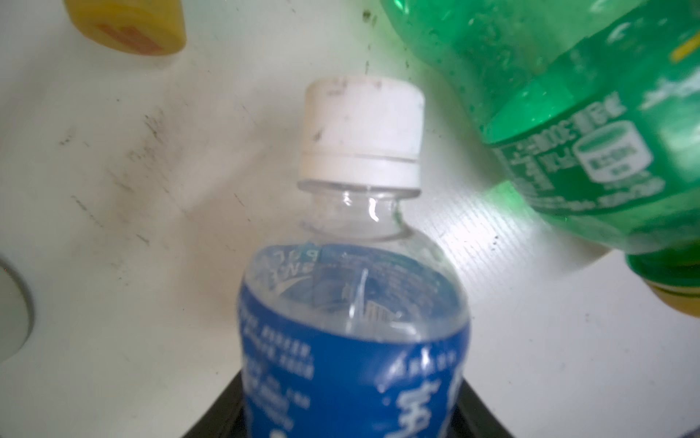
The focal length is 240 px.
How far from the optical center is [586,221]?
0.251ft

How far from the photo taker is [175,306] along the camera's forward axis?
130 mm

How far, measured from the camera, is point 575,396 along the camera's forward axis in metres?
0.131

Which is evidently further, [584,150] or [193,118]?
[193,118]

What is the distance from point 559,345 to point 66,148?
0.262 metres

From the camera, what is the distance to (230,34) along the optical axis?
105 mm

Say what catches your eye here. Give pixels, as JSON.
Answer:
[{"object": "blue-labelled bottle", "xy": [352, 322]}]

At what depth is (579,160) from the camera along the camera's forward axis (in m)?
0.066

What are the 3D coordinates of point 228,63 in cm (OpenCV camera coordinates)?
(-5.3, -6.4, 10.7)

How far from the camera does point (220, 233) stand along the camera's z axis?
0.122 metres

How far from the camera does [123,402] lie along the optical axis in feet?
0.468

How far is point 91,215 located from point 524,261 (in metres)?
0.216

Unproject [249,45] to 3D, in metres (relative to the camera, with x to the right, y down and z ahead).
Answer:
(-0.043, -0.070, 0.106)

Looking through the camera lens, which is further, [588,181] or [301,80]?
[301,80]

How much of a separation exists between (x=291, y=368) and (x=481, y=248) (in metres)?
0.103

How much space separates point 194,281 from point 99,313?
0.058 metres

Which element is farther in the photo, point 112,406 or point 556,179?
point 112,406

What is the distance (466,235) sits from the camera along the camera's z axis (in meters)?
0.118
